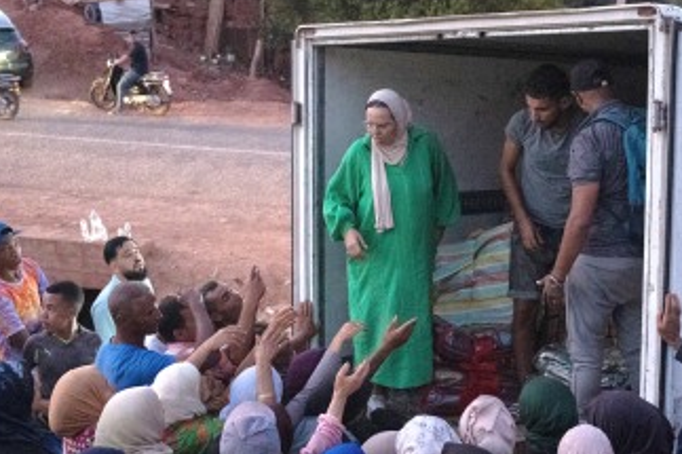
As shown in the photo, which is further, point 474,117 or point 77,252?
point 77,252

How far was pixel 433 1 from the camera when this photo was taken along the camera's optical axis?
27286 mm

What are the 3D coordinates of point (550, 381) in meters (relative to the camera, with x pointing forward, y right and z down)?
(4.43, 0.77, 0.57)

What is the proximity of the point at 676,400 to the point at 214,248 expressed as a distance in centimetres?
808

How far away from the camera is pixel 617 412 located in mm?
4221

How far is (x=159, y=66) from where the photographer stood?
2810cm

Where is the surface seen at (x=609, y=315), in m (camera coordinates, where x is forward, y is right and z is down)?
(5.25, 1.17, 0.39)

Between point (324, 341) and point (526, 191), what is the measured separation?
129 cm

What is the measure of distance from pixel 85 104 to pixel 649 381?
20.0m

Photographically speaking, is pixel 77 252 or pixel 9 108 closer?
pixel 77 252

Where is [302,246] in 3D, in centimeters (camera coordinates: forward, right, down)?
(613, -19, 10)

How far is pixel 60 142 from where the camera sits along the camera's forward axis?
18.3 metres

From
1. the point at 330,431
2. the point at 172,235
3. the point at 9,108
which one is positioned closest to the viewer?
the point at 330,431

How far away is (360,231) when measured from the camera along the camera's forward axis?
576cm

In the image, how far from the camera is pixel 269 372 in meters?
4.93

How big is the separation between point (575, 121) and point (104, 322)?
108 inches

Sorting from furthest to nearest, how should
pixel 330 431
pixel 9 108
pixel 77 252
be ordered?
pixel 9 108, pixel 77 252, pixel 330 431

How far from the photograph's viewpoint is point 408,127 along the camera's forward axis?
5762mm

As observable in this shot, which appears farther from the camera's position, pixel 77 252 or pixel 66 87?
pixel 66 87

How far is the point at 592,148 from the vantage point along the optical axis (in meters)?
5.05

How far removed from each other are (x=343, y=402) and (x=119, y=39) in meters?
23.8

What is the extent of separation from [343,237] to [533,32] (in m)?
1.39

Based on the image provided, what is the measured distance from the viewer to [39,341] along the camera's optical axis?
5723 mm
